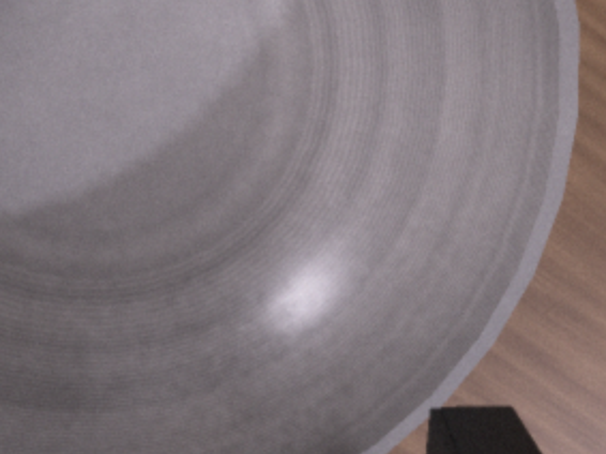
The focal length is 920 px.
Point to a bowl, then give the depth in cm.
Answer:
(58, 133), 18.4 cm

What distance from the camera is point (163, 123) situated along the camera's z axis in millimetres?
185

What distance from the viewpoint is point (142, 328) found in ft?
0.646

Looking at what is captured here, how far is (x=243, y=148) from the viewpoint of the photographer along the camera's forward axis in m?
0.189

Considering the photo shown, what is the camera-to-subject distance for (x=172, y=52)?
179 mm

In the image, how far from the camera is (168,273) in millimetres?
198

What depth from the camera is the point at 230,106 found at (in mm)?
185

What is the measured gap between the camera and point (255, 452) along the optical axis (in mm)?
184

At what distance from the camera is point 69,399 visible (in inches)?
7.56
